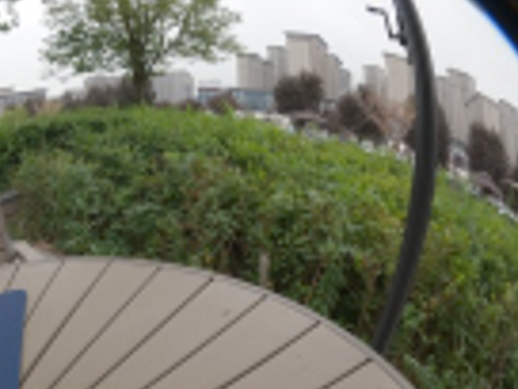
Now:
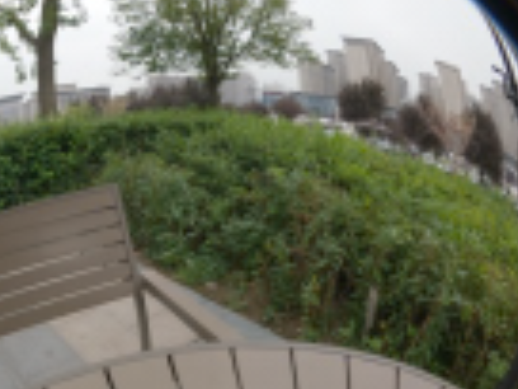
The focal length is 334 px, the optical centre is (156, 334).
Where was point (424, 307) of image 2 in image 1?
[317, 264]
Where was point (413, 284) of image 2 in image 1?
[302, 243]
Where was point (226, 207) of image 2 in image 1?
[129, 194]
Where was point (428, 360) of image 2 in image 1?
[326, 317]
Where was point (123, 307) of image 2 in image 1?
hidden
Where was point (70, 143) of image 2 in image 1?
out of view
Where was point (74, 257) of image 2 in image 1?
out of view
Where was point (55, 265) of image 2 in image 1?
out of view
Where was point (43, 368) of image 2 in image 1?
out of view
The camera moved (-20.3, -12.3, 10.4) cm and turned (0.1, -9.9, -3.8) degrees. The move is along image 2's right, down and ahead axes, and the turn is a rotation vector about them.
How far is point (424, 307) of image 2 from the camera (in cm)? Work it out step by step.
Same point in image 1: (317, 264)
Lens distortion: too large to triangulate
Depth ≈ 102.1 cm
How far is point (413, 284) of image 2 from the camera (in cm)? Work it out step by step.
Same point in image 1: (302, 243)
Lens distortion: too large to triangulate
Depth ≈ 105.8 cm
